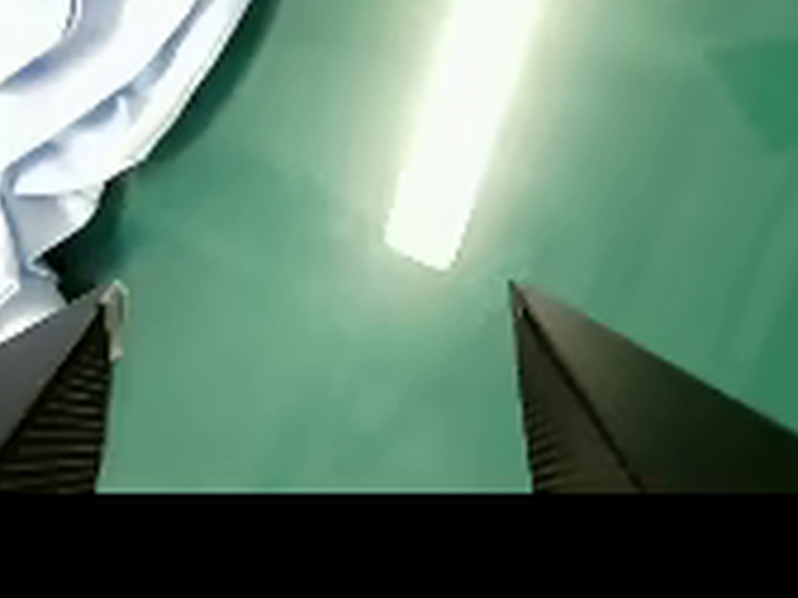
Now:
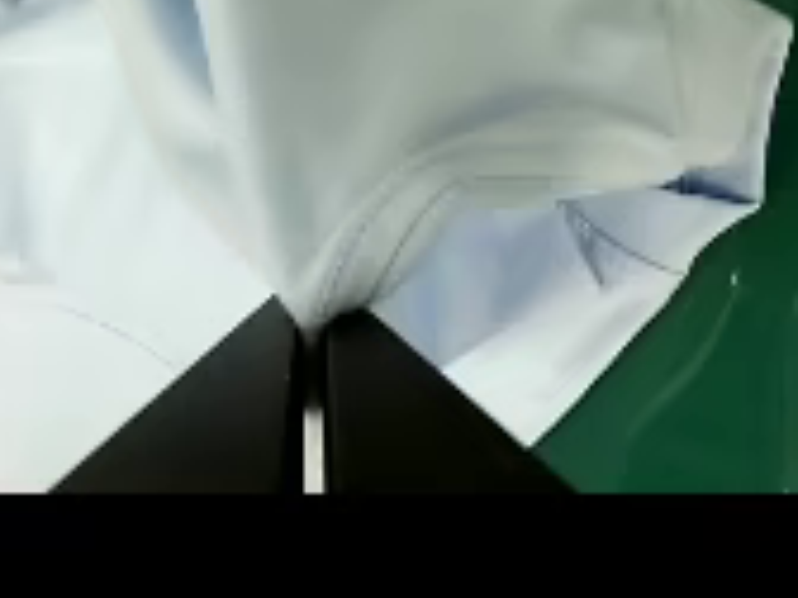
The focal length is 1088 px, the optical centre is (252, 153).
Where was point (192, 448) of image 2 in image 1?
on the gripper
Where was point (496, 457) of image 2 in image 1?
on the gripper
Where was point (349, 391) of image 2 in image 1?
on the gripper
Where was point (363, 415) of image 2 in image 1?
on the gripper
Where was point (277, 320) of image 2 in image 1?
on the gripper
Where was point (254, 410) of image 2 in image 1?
on the gripper
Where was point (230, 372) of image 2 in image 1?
on the gripper
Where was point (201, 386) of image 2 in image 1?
on the gripper
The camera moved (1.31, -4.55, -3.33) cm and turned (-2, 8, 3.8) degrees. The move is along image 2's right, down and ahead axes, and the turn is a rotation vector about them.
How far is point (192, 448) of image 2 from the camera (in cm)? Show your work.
Match in image 1: it moves with the camera, so can't triangulate
Depth ≈ 11.2 cm
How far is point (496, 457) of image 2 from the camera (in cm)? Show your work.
Match in image 1: it moves with the camera, so can't triangulate
Depth ≈ 11.0 cm
